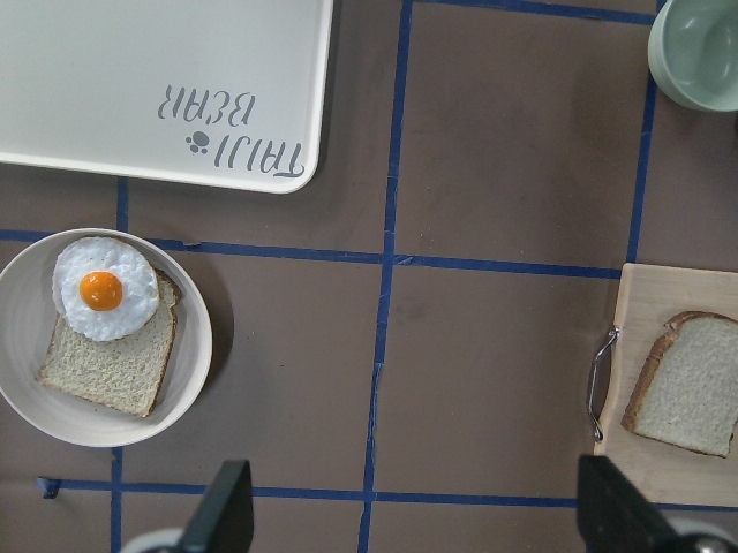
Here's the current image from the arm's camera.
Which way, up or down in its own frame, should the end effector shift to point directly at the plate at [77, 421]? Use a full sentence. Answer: For pointing at the plate at [77, 421], the required vertical shift in the gripper's frame is down.
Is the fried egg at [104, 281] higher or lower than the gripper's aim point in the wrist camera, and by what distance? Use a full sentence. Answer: In the eye-in-hand camera, the up/down gap between the gripper's aim and the fried egg at [104, 281] is 2.6 cm up.
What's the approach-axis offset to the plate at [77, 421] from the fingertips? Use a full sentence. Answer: Along the tool axis, the plate at [77, 421] sits beyond the tool tip by 32.2 cm.
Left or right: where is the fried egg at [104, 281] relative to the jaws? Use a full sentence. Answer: Relative to my fingers, the fried egg at [104, 281] is on my left.
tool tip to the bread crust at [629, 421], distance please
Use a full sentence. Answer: The bread crust at [629, 421] lies roughly 43.3 cm from the fingertips.
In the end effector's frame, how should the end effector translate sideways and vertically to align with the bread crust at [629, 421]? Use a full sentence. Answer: The in-plane displacement from the gripper axis to the bread crust at [629, 421] amounts to 23.5 cm right and 11.4 cm down.
